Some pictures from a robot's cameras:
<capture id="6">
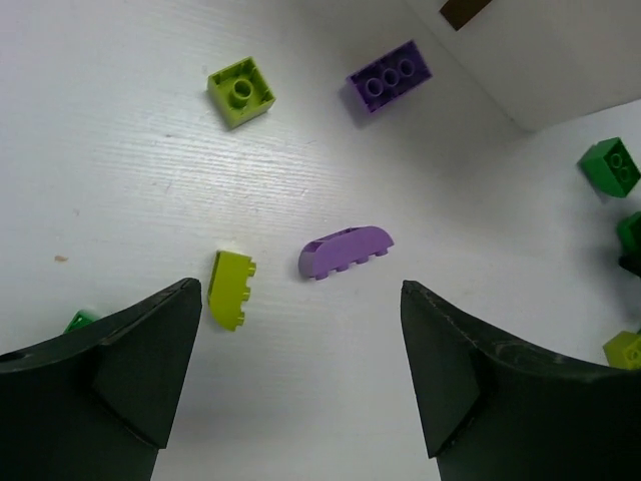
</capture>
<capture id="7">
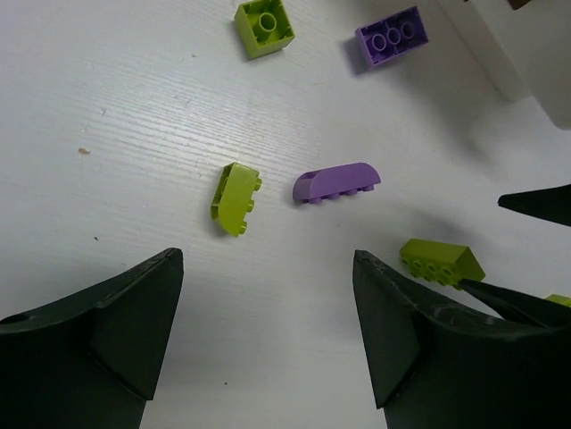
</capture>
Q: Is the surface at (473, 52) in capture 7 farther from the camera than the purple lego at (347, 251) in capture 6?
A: yep
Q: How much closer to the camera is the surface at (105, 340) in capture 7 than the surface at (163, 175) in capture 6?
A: 0.172 meters
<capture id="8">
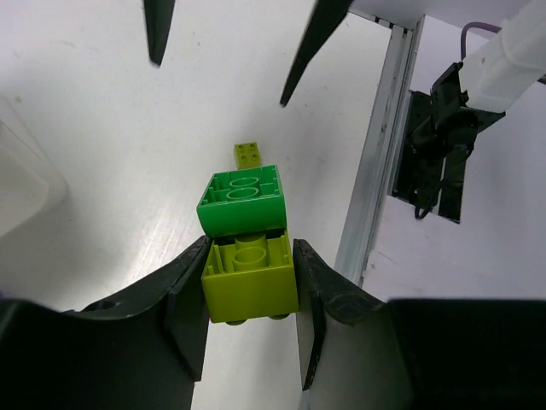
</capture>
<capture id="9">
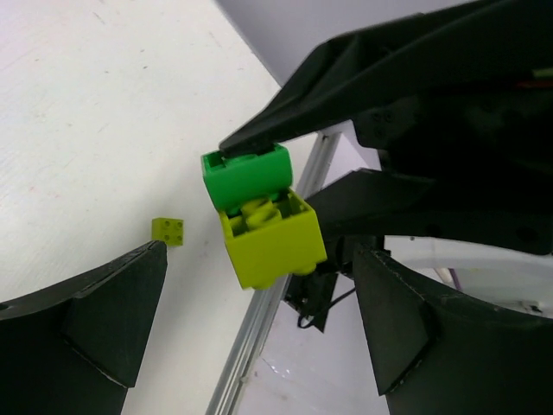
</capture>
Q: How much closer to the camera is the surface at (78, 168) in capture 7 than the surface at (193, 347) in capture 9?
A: 0.183 meters
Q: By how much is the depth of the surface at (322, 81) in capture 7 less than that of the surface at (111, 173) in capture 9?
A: 0.086 meters
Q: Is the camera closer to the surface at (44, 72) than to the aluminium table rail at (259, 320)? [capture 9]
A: yep
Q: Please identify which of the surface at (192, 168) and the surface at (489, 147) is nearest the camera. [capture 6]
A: the surface at (192, 168)
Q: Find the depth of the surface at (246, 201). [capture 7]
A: 0.238 meters
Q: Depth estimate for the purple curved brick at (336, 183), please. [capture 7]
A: 0.261 meters
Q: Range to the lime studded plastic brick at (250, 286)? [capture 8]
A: 0.115 meters
